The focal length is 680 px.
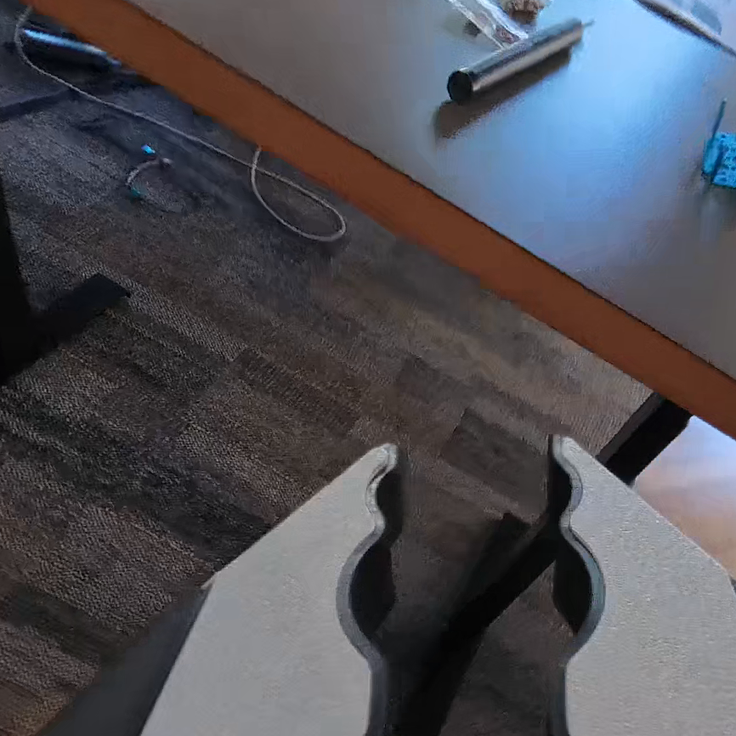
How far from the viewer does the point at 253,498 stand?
141.3 cm

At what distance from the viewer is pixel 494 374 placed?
1.811 m

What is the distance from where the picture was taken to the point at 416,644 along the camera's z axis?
1269 millimetres

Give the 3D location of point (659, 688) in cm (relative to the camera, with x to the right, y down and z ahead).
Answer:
(3.3, 3.7, 6.8)

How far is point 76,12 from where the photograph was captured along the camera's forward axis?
406 millimetres

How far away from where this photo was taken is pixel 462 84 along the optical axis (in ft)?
1.345

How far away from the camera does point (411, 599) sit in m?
1.335

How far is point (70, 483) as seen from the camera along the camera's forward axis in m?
1.356

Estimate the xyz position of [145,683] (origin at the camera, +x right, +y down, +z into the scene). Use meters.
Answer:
(-0.025, 0.038, 0.079)

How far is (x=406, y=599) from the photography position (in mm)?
1333

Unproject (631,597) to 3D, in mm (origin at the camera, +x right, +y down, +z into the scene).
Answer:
(35, 31, 82)

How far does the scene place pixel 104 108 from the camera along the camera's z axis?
2086 mm
